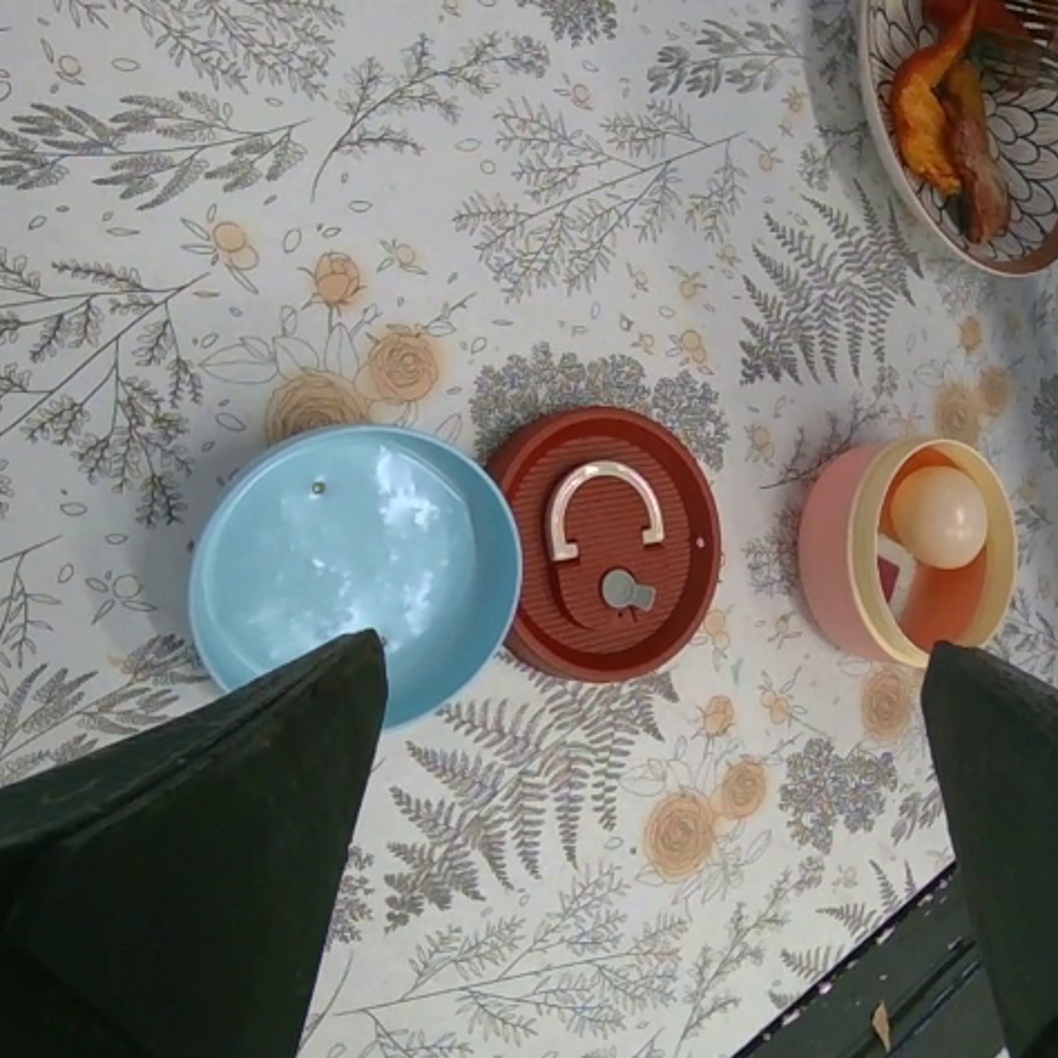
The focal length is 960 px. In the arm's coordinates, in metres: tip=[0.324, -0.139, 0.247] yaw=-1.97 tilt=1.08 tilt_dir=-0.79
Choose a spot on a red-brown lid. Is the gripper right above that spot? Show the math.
Red-brown lid: pixel (601, 478)
Where the gripper would land: (276, 643)
Error right in the image: about 0.122 m
Error up in the image: about 0.068 m
Image right, in the arm's axes = (cos(yaw), sin(yaw)) = (cos(-1.97), sin(-1.97)) = (-0.389, -0.921)
Image up, in the arm's axes = (-sin(yaw), cos(yaw)) = (0.921, -0.389)
Move = error right * image right + error up * image up = 0.122 * (-0.389, -0.921) + 0.068 * (0.921, -0.389) = (0.015, -0.139) m
Goal = tip + move = (0.324, -0.139) + (0.015, -0.139) = (0.339, -0.278) m
Distance to move = sqrt(0.015^2 + (-0.139)^2) = 0.140 m
Lined up (within 0.02 m)? 0.140 >= 0.02, so no
